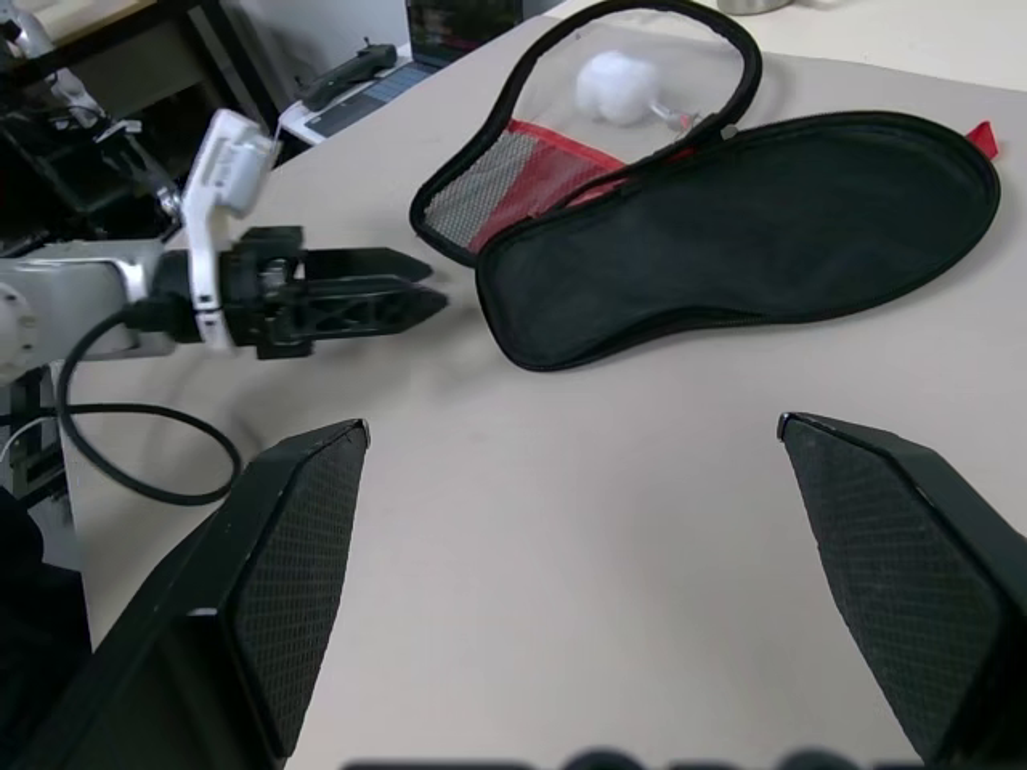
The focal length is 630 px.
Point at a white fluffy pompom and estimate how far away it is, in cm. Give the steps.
Location: (618, 87)
Edges: (578, 78), (657, 99)
Size in pixels = sqrt((657 - 578)**2 + (99 - 78)**2) = 82 px
Real size ~ 6.4 cm
Depth = focal length * real size / size in pixels = 630 * 6.4 / 82 = 49.2 cm
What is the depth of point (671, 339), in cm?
32.1
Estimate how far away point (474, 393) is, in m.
0.334
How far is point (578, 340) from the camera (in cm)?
32.5
